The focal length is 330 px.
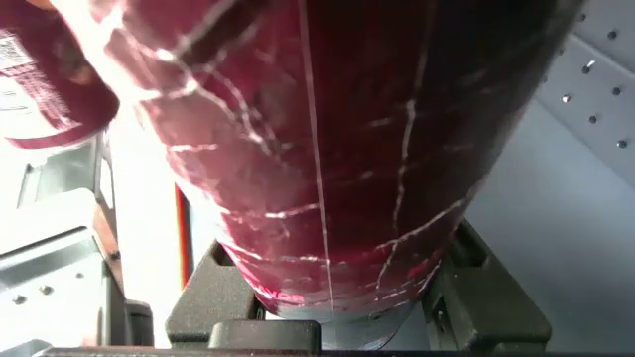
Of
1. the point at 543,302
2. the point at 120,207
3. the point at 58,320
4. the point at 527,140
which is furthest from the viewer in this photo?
the point at 120,207

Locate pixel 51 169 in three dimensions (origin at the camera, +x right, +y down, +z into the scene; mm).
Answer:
(-320, -15, 386)

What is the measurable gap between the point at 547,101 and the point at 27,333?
0.505 metres

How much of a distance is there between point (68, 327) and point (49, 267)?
77mm

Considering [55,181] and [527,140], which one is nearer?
[527,140]

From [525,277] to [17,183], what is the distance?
51.5 centimetres

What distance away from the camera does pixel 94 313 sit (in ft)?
1.003

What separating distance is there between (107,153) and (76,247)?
0.473 ft

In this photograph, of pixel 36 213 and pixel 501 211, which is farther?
pixel 36 213

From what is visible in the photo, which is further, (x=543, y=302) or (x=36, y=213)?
(x=36, y=213)

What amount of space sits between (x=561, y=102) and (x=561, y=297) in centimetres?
14.7

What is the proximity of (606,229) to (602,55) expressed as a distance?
0.112 metres

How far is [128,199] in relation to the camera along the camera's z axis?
412 millimetres

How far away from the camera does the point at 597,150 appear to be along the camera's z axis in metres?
0.228

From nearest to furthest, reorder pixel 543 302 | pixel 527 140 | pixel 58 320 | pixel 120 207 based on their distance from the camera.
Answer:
pixel 543 302
pixel 527 140
pixel 58 320
pixel 120 207

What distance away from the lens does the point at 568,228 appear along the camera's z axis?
0.678 feet

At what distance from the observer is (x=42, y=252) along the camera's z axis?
0.333 metres

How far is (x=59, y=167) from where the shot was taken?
0.386m

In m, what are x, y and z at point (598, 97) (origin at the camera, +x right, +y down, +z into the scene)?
(0.188, -0.056, 0.216)

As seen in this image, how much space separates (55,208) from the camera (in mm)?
347

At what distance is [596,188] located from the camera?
0.719 ft

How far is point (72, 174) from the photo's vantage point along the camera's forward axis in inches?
14.82

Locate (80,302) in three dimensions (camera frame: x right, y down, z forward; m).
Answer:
(-0.232, 0.119, 0.316)
